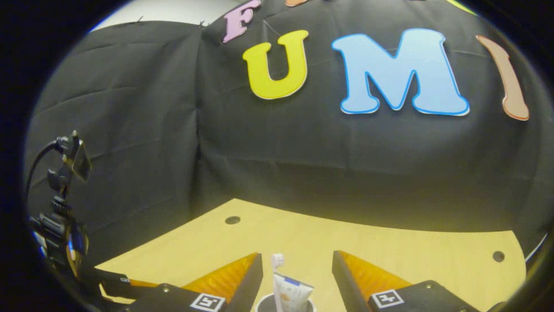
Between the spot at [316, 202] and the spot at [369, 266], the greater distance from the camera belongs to the spot at [316, 202].
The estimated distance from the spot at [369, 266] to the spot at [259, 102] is 0.684 m.
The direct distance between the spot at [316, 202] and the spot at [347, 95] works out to 0.394 m.
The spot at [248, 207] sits 0.674 m from the camera.
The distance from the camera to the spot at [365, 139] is 0.443 m.
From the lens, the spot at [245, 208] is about 0.661 m away.
